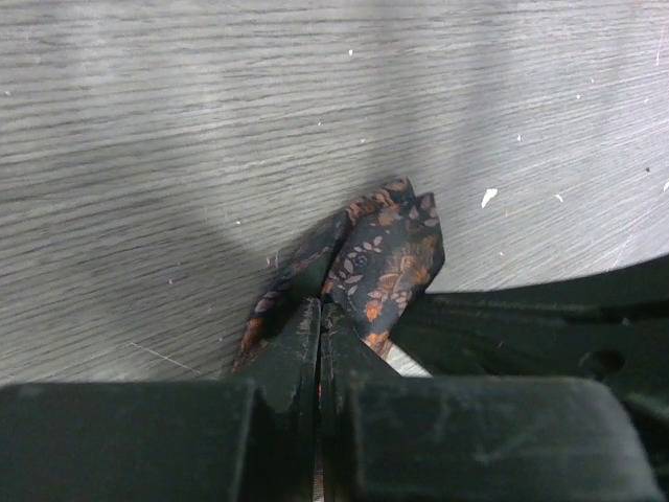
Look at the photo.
Input: How far away does point x=370, y=213 sit from the point where this was shot?
A: 22.4 centimetres
B: 14.4 centimetres
Output: B
Input: How far away does point x=253, y=294 sit from the point where this was shot?
A: 20.0 centimetres
B: 29.7 centimetres
C: 13.5 centimetres
D: 9.1 centimetres
Output: C
Input: How far away does point x=47, y=258 sit from the point where this was shot?
A: 2.7 centimetres
B: 5.1 centimetres
C: 9.7 centimetres
Output: C
Input: How far away does point x=561, y=81 sit from the point where this was shot?
A: 28.3 centimetres
B: 9.2 centimetres
C: 19.5 centimetres
D: 13.4 centimetres
Output: C
Input: How far away does point x=172, y=349 sit from the point where this was shot?
A: 22.8 centimetres
B: 3.8 centimetres
C: 6.9 centimetres
D: 12.5 centimetres
Output: D
Input: How far away does point x=198, y=236 sit from the point where this was shot?
A: 11.7 centimetres
B: 6.1 centimetres
C: 3.2 centimetres
Output: A
Input: distance camera point x=267, y=173
A: 12.3 centimetres
B: 18.5 centimetres
Output: A
